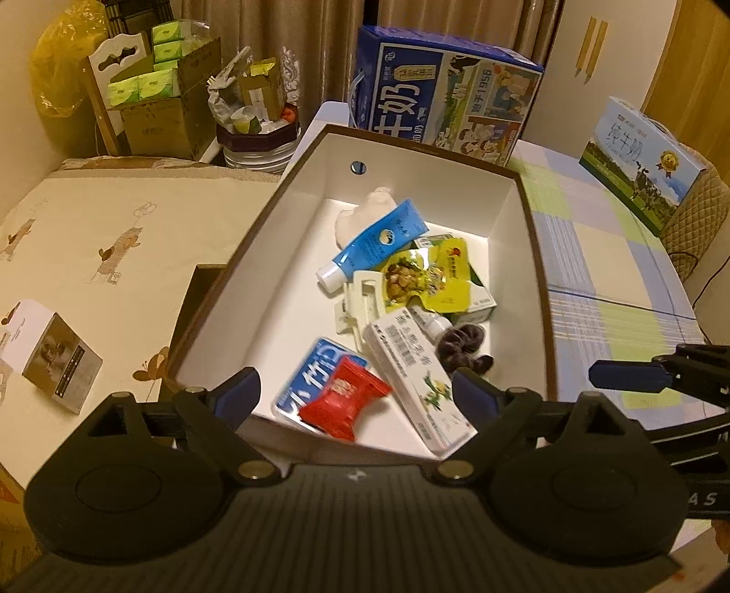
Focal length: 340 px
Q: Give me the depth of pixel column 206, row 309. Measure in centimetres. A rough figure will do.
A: 22 cm from the camera.
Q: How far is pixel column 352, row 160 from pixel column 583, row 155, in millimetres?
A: It comes to 632 mm.
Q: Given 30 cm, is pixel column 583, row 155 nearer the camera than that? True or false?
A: False.
